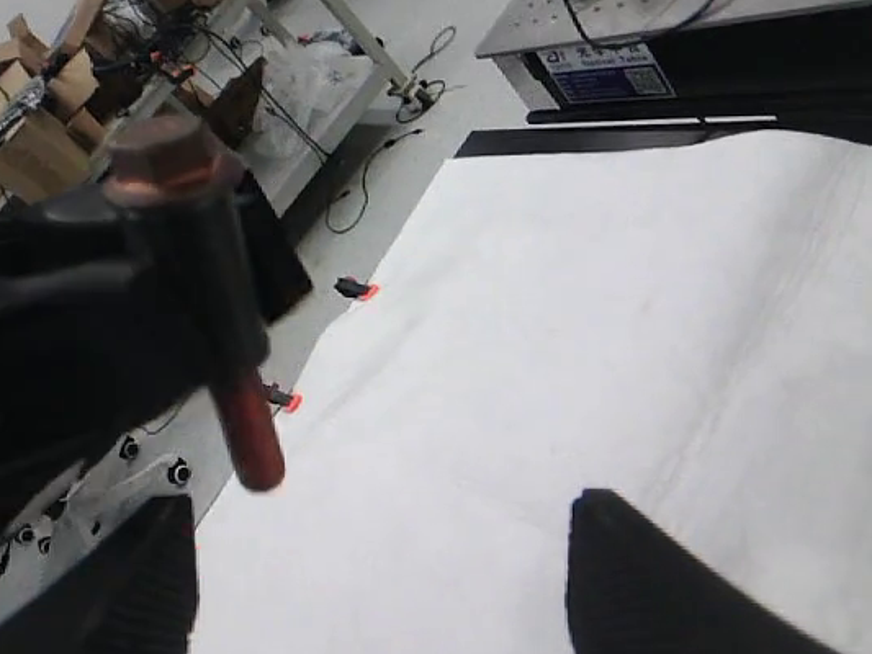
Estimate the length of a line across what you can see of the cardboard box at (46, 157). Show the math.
Actual size ≈ 18.3 cm
Opposite edges: (14, 193), (67, 135)
Size in pixels = √((67 - 14)² + (193 - 135)²) = 79 px
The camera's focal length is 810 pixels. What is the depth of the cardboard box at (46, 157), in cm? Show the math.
Depth = focal length · actual size / size in pixels = 810 · 18.3 / 79 = 187.6 cm
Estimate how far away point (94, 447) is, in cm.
13.7
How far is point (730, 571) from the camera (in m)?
0.384
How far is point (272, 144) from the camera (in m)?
2.364
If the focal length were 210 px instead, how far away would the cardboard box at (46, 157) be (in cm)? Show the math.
Depth = focal length · actual size / size in pixels = 210 · 18.3 / 79 = 48.6 cm
